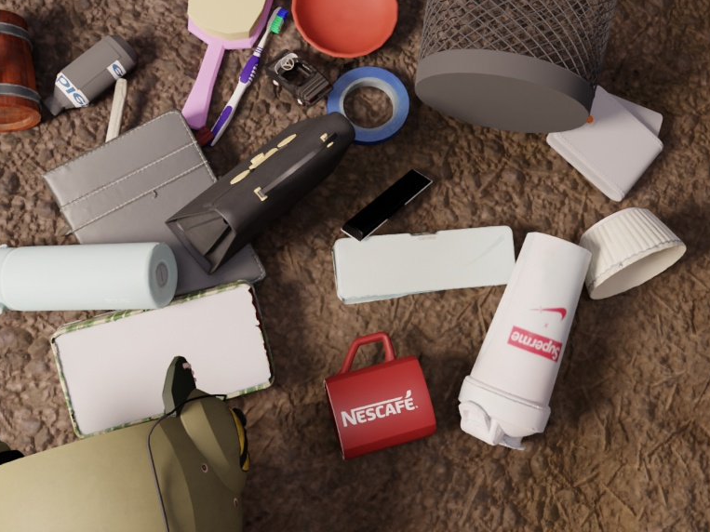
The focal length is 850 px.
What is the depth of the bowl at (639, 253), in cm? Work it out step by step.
Endpoints: (585, 287), (681, 240)
True size: about 11.7 cm
Apparent size = sqrt((681 - 585)^2 + (287 - 240)^2) = 107 px
Distance from the camera = focal length * true size / apparent size = 850 * 11.7 / 107 = 92.9 cm
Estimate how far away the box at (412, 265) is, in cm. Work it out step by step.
Endpoints: (334, 272), (515, 258)
True size: about 19.9 cm
Apparent size = sqrt((515 - 334)^2 + (272 - 258)^2) = 182 px
Distance from the camera = focal length * true size / apparent size = 850 * 19.9 / 182 = 92.9 cm
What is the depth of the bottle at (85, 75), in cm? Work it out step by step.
Endpoints: (48, 109), (130, 44)
True size: about 11.5 cm
Apparent size = sqrt((130 - 48)^2 + (109 - 44)^2) = 105 px
Distance from the camera = focal length * true size / apparent size = 850 * 11.5 / 105 = 93.1 cm
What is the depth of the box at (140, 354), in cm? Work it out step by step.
Endpoints: (61, 385), (262, 331)
True size: about 21.2 cm
Apparent size = sqrt((262 - 61)^2 + (385 - 331)^2) = 208 px
Distance from the camera = focal length * true size / apparent size = 850 * 21.2 / 208 = 86.6 cm
